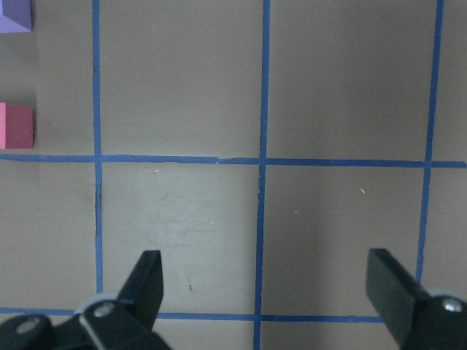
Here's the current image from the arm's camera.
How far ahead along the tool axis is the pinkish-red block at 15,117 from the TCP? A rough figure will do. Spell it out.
Three hundred ten millimetres.
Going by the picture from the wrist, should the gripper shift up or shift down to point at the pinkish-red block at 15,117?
Up.
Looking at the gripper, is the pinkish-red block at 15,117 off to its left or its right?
Left.
